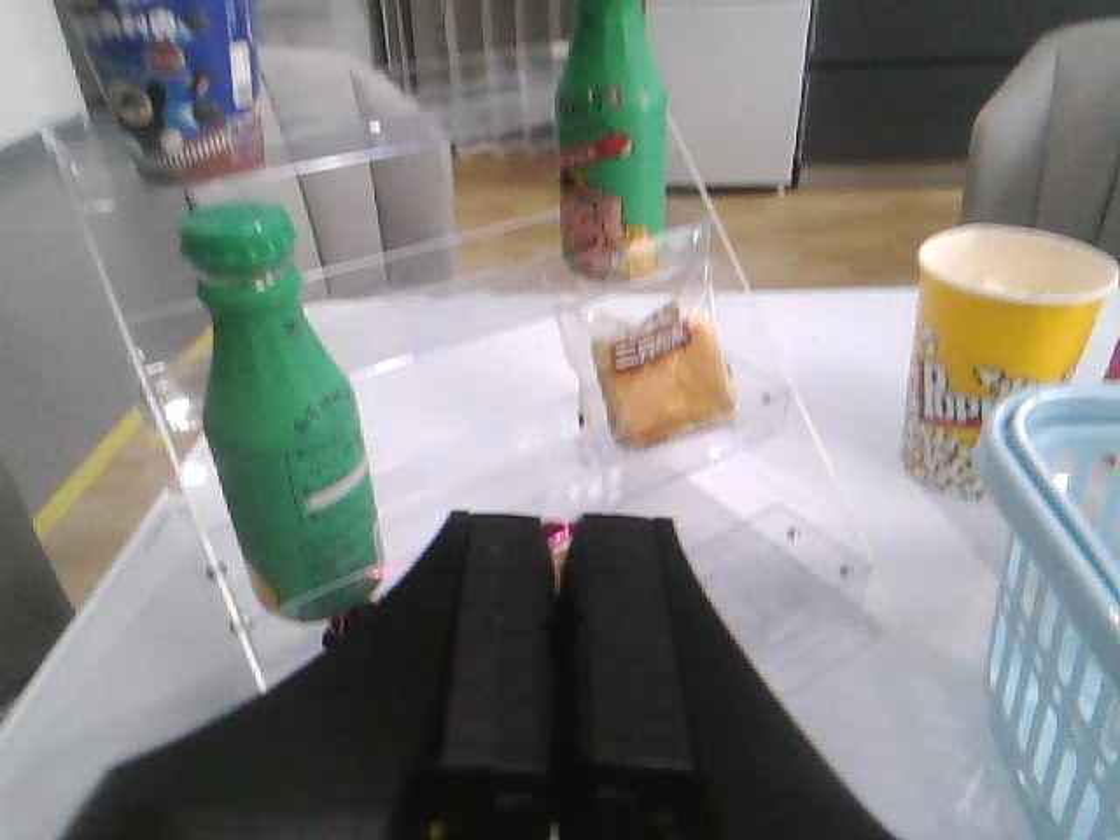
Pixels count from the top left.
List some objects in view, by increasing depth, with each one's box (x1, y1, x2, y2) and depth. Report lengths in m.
1. green bottle: [182, 201, 382, 620]; 0.359 m
2. blue can: [68, 0, 262, 182]; 0.415 m
3. light blue plastic basket: [975, 385, 1120, 840]; 0.421 m
4. green bottle: [555, 0, 667, 276]; 0.471 m
5. clear snack packet: [558, 245, 735, 448]; 0.495 m
6. yellow paper cup: [903, 224, 1118, 497]; 0.532 m
7. gray chair: [961, 16, 1120, 256]; 1.567 m

